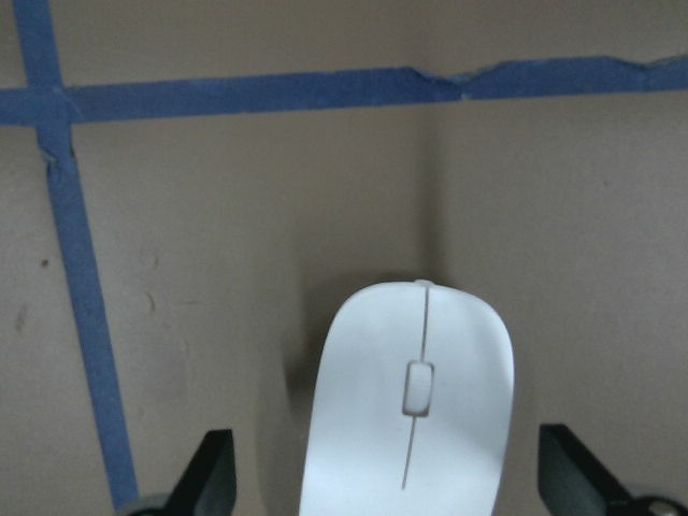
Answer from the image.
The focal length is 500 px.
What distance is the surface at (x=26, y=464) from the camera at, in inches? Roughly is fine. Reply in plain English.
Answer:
Somewhere near 7 inches.
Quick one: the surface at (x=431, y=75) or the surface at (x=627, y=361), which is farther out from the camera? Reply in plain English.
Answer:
That would be the surface at (x=627, y=361).
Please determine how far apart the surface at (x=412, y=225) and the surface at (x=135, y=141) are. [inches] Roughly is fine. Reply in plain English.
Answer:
About 3 inches apart.
